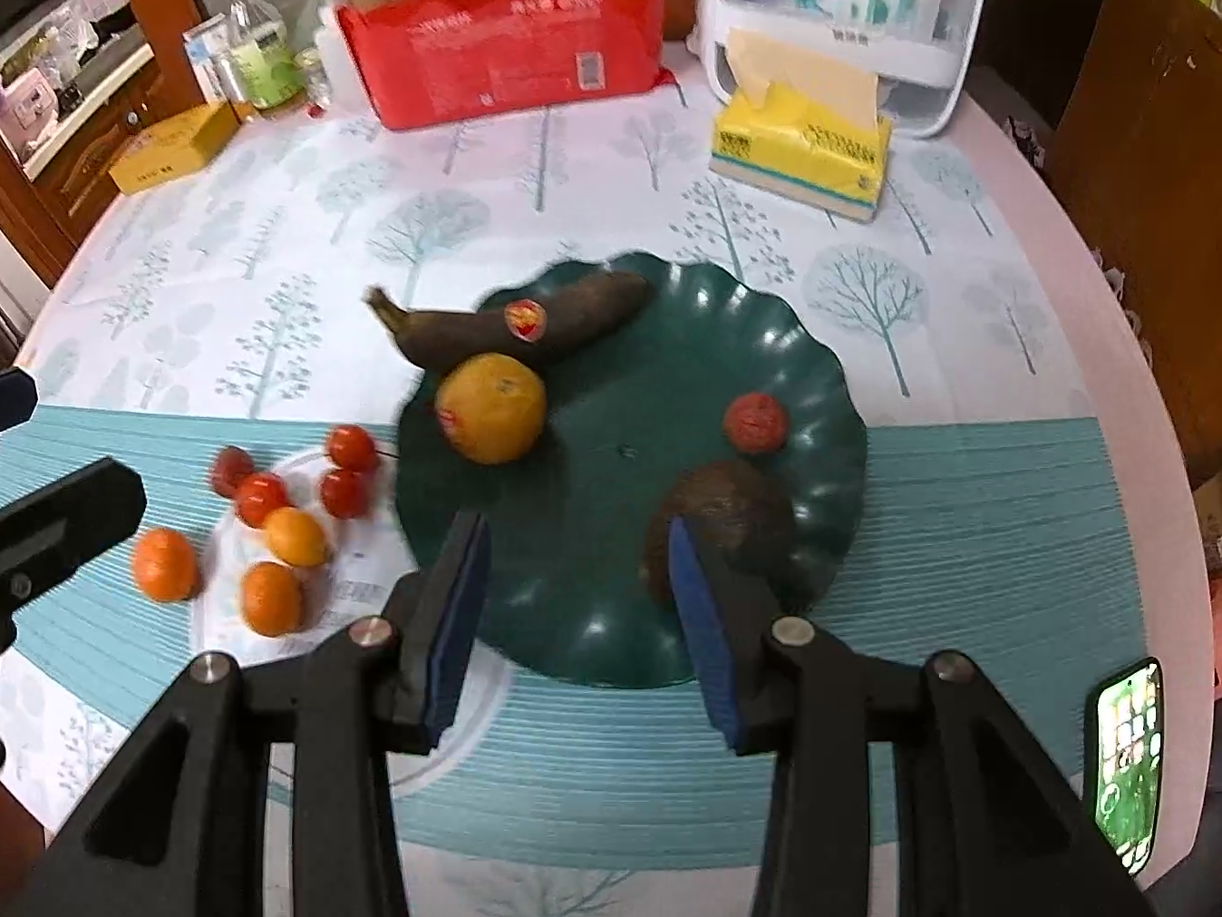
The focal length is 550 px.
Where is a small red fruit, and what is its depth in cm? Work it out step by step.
Pixel: (755, 422)
Endpoints: (722, 423), (787, 423)
Apparent size = 787 - 722 = 65 px
Physical size ≈ 3.3 cm
Depth = focal length × physical size / apparent size = 550 × 3.3 / 65 = 27.9 cm
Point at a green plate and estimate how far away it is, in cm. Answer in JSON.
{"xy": [634, 405], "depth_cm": 29.8}
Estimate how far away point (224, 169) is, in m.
0.516
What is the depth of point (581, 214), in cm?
39.6
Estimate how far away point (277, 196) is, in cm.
46.1
